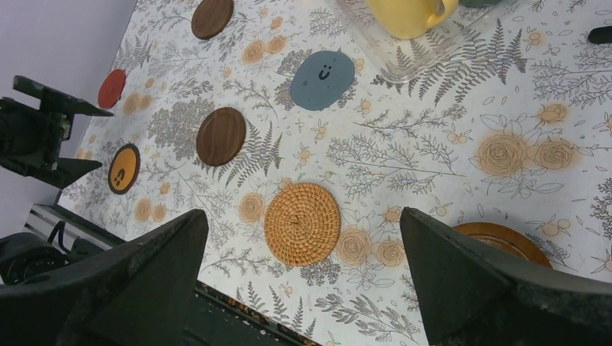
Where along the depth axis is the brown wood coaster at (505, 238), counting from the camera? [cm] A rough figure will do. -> About 30 centimetres
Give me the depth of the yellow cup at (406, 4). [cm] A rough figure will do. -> About 34 centimetres
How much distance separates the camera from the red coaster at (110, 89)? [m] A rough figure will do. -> About 0.69 metres
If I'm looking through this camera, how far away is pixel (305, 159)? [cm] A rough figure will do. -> About 42 centimetres
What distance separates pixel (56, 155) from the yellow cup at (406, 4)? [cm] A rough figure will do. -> About 48 centimetres
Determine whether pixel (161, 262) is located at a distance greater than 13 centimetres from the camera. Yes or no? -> No
